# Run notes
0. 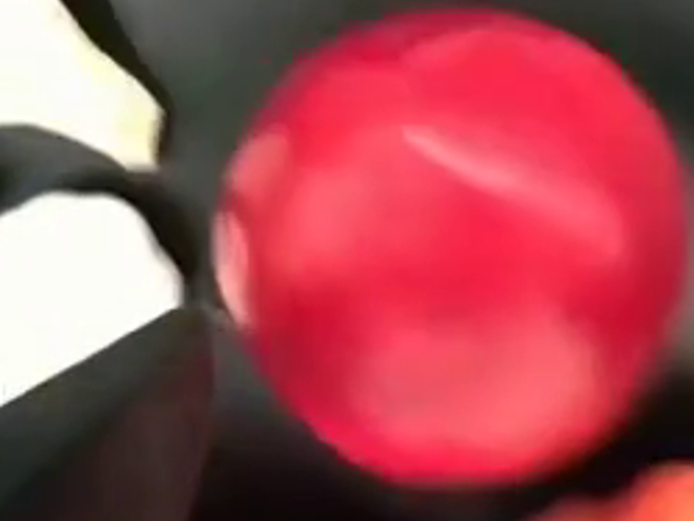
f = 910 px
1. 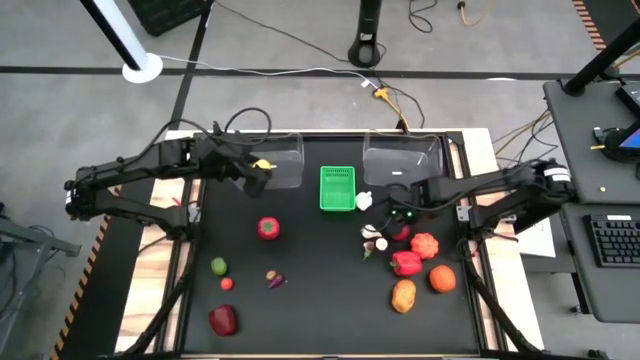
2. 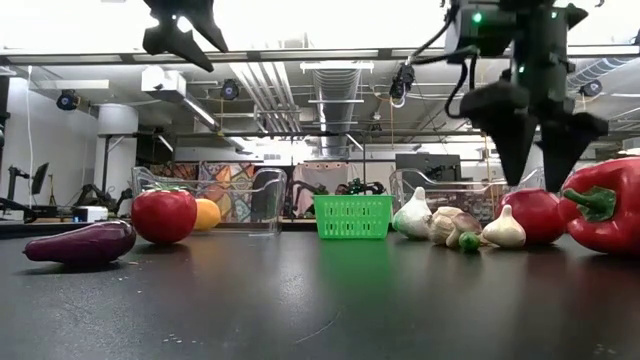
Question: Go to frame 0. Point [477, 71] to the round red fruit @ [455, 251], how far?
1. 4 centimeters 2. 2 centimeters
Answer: 2.

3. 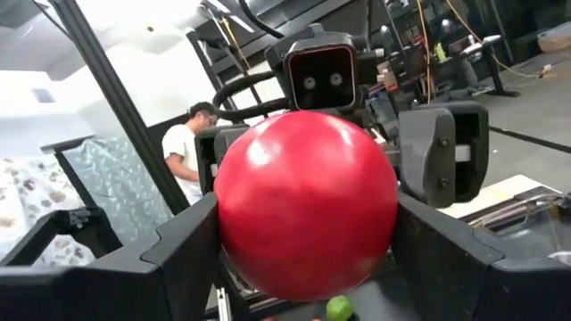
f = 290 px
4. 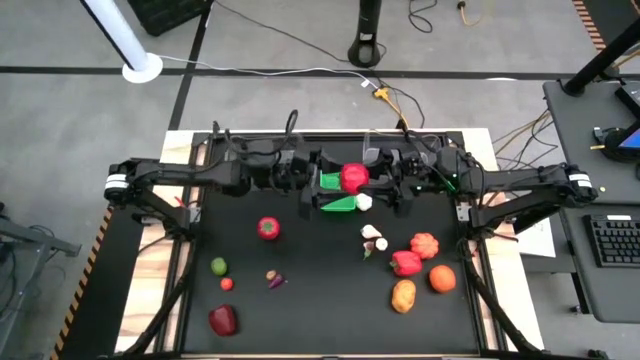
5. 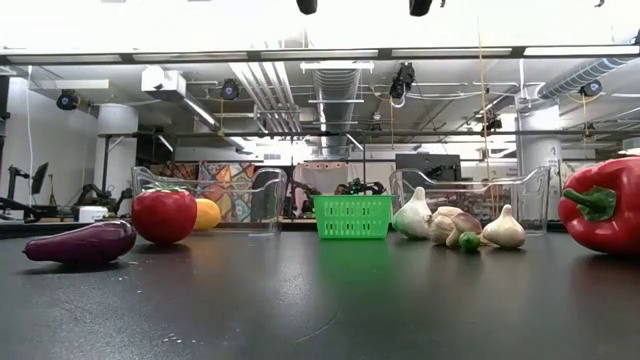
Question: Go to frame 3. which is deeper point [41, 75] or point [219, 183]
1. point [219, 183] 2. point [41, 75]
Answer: 2.

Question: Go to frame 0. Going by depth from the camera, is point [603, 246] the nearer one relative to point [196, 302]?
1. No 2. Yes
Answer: 2.

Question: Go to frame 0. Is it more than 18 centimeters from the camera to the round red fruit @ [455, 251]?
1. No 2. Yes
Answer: 1.

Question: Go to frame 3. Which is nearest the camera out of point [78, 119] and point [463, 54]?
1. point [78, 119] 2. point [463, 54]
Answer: 1.

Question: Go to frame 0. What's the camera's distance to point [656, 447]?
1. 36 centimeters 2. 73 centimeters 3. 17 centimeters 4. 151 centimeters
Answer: 3.

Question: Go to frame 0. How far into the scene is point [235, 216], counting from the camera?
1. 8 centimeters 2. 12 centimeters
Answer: 2.

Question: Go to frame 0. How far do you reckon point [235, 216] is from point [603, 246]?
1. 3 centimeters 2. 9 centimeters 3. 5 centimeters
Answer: 3.

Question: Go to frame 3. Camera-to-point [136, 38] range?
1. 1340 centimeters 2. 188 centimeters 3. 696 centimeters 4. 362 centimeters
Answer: 4.

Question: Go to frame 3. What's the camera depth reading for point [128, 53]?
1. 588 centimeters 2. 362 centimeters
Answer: 2.

